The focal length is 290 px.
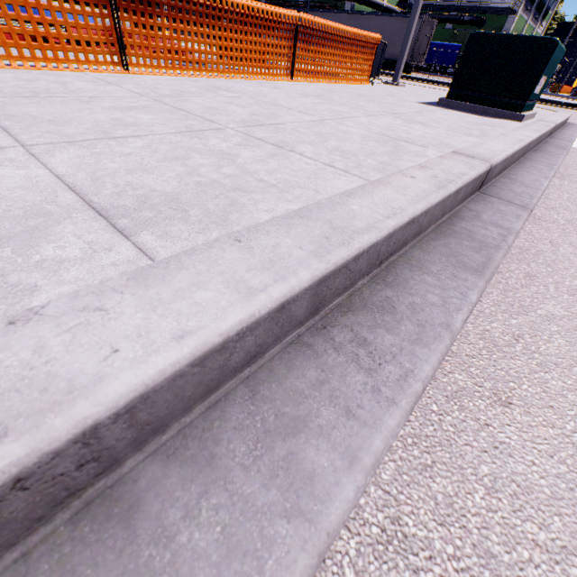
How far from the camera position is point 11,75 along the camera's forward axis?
279 centimetres

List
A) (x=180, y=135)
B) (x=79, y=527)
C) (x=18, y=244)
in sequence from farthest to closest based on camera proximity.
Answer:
(x=180, y=135) → (x=18, y=244) → (x=79, y=527)

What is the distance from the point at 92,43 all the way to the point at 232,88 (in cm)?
168

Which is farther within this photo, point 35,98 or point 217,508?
point 35,98

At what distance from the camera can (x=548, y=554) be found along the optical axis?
0.63 metres

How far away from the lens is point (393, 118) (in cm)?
355

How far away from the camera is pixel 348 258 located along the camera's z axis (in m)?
0.96

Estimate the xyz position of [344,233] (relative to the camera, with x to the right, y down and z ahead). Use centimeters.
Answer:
(20, -20, 104)

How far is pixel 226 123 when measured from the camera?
7.53ft

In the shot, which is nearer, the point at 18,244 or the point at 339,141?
the point at 18,244

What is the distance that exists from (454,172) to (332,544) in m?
2.05

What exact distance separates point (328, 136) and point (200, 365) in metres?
2.28

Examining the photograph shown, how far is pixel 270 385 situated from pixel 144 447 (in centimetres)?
32

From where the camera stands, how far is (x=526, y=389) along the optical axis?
0.96 meters

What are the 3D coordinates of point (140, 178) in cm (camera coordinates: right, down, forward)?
(-65, -48, 126)

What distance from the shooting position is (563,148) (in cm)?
457

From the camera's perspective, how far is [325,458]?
0.66 meters

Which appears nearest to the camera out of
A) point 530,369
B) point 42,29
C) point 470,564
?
point 470,564

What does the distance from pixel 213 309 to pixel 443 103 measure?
686cm

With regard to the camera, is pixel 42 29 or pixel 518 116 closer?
pixel 518 116

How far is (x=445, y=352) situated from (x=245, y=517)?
77 cm

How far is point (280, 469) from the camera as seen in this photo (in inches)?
24.9

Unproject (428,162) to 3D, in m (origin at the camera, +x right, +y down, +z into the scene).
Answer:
(0.96, -0.86, 1.97)
